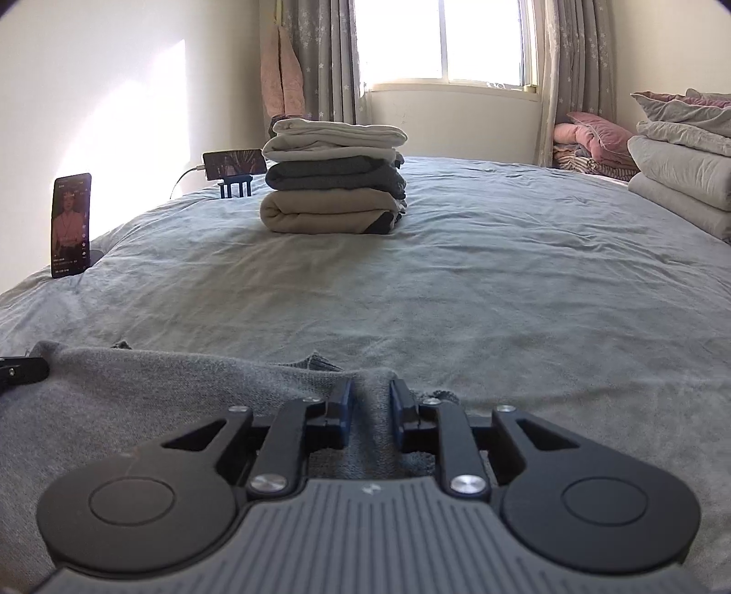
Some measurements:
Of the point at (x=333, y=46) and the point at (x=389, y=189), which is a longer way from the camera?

My answer is the point at (x=333, y=46).

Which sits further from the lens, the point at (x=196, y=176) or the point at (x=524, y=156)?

The point at (x=524, y=156) lies farther out.

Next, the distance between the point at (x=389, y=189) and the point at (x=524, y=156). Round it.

approx 2.2 m

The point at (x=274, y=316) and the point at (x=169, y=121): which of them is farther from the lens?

That would be the point at (x=169, y=121).

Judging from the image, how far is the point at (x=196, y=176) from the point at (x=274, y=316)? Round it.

Looks like 1.8 m.

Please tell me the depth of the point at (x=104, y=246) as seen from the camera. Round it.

Somewhere near 0.5 m.

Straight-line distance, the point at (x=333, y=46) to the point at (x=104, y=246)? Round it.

Close to 2.2 m.

